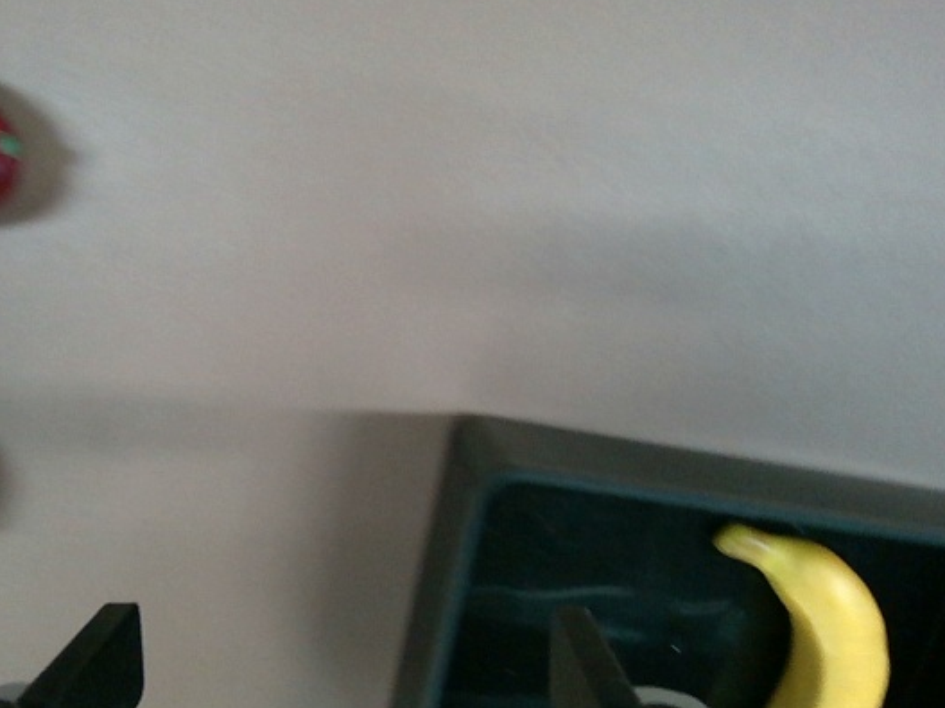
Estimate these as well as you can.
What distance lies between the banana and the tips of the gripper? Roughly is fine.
Right now, the banana is 31 cm from the gripper tips.

